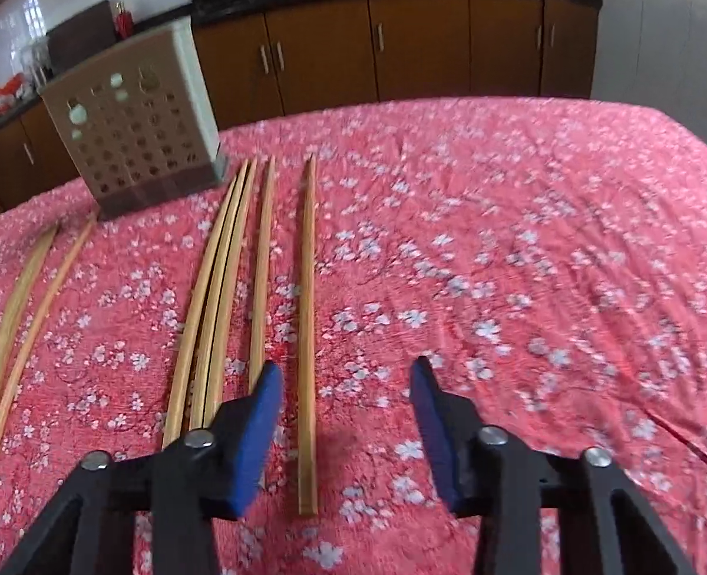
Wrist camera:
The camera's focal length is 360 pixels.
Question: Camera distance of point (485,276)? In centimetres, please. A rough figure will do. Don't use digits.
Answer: Nineteen centimetres

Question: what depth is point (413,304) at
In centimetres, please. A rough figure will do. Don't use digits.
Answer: Eighteen centimetres

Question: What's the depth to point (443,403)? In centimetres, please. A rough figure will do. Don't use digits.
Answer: Nine centimetres

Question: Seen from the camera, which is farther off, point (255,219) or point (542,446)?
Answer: Point (255,219)

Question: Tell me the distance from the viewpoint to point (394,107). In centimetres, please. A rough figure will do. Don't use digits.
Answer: Thirty-eight centimetres

